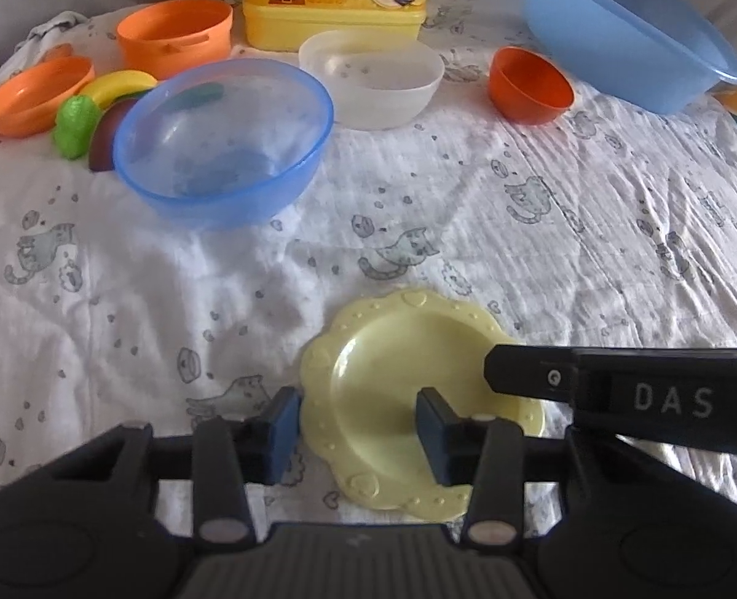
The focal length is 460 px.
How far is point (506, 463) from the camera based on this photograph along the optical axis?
3.28 inches

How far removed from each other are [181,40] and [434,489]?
0.981ft

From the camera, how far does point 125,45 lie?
25.4cm

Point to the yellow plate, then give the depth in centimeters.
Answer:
[402,386], 16.8 centimeters

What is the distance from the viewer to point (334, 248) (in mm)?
213

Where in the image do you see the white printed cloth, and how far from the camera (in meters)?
[599, 238], 0.248 meters

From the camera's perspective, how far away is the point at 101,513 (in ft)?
0.190

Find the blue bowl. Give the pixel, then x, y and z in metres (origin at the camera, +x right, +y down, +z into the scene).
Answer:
(224, 146), at (-0.082, -0.087, 0.241)

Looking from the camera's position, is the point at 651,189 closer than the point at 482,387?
No

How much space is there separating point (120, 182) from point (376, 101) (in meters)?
0.153

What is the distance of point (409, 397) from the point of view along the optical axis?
166 mm

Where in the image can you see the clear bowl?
[371,79]

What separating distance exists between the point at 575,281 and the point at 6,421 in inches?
11.10

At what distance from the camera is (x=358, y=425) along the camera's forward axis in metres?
0.162

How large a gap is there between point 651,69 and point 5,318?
1.608ft

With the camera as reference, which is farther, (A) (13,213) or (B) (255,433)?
(A) (13,213)

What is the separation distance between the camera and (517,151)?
0.280 meters

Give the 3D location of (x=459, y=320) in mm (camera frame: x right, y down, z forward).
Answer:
(36, 8, 178)

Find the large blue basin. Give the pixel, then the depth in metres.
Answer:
(623,17), 0.267 metres

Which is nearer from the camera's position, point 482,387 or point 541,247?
point 482,387

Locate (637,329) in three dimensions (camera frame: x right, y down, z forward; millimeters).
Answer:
(143, 17, 213)

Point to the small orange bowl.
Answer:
(531, 85)

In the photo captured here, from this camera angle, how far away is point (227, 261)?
20.0 centimetres
